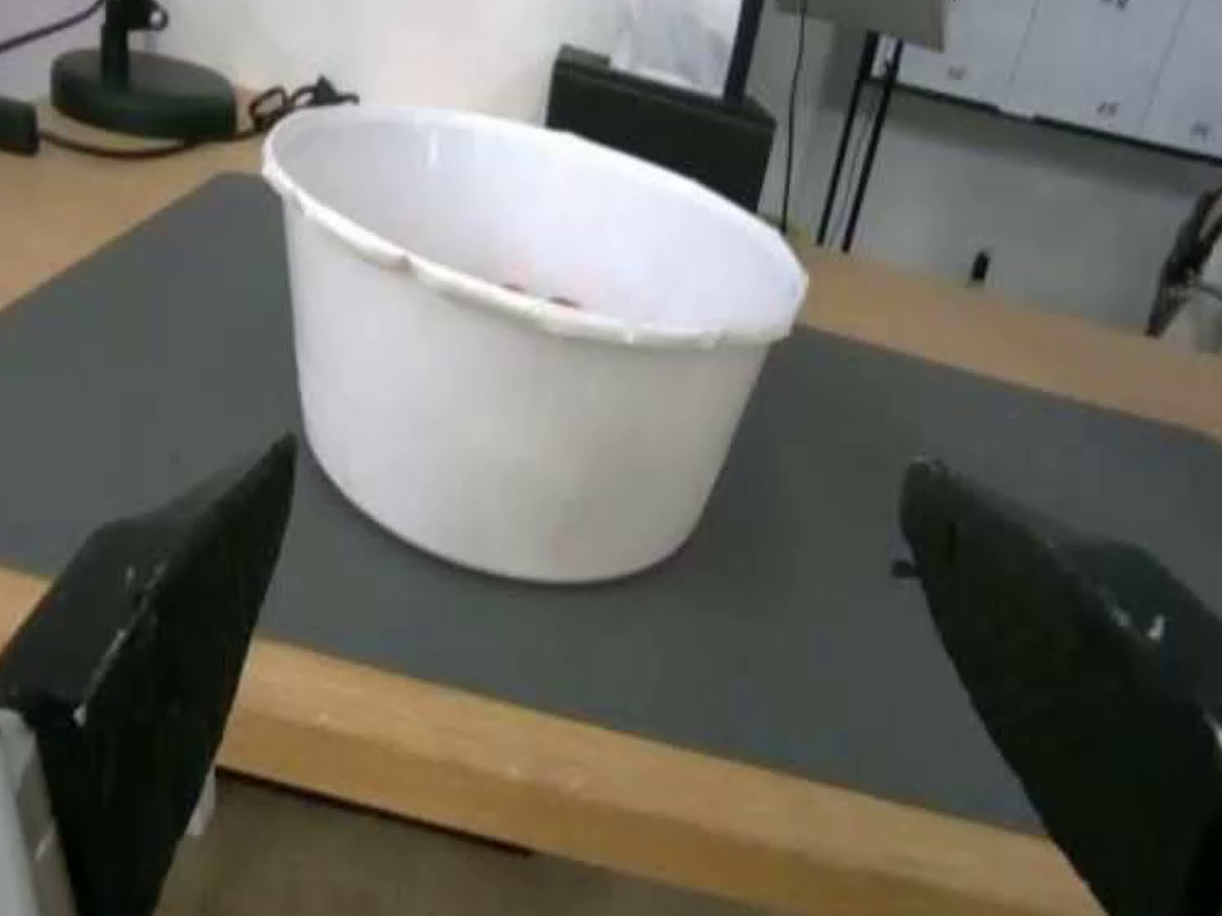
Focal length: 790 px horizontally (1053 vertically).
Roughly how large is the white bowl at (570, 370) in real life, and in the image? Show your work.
Actual size ≈ 17.9 cm
Edges: (288, 266), (735, 431)
Size in the image = √((735 − 288)² + (431 − 266)²) = 476 px
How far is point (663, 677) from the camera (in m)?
0.286
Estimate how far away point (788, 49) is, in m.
2.685
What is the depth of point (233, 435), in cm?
34.3
